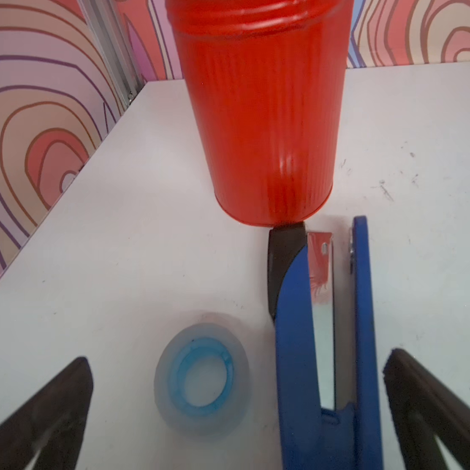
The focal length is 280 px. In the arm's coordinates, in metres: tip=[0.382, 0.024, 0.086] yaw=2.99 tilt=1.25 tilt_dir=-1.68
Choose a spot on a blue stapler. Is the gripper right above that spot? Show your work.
Blue stapler: pixel (296, 357)
Going straight down, the gripper lands at: (244, 420)
Gap right in the picture: about 0.028 m
Gap up in the picture: about 0.020 m
Picture right, in the arm's axes = (cos(yaw), sin(yaw)) = (cos(2.99), sin(2.99)) = (-0.989, 0.151)
Picture up, in the arm's axes = (-sin(yaw), cos(yaw)) = (-0.151, -0.989)
Move = gap right * picture right + gap up * picture up = 0.028 * (-0.989, 0.151) + 0.020 * (-0.151, -0.989) = (-0.031, -0.016) m
Target = tip + move = (0.382, 0.024) + (-0.031, -0.016) = (0.351, 0.008) m
Length of the move = sqrt((-0.031)^2 + (-0.016)^2) = 0.035 m
Lined up (within 0.02 m)? 0.035 >= 0.02, so no
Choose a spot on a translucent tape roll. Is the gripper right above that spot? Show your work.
Translucent tape roll: pixel (202, 381)
Going straight down, the gripper lands at: (244, 420)
Gap right in the picture: about -0.023 m
Gap up in the picture: about 0.018 m
Picture right, in the arm's axes = (cos(yaw), sin(yaw)) = (cos(2.99), sin(2.99)) = (-0.989, 0.151)
Picture up, in the arm's axes = (-sin(yaw), cos(yaw)) = (-0.151, -0.989)
Move = gap right * picture right + gap up * picture up = -0.023 * (-0.989, 0.151) + 0.018 * (-0.151, -0.989) = (0.020, -0.021) m
Target = tip + move = (0.382, 0.024) + (0.020, -0.021) = (0.402, 0.003) m
Length of the move = sqrt(0.020^2 + (-0.021)^2) = 0.029 m
Lined up (within 0.02 m)? 0.029 >= 0.02, so no
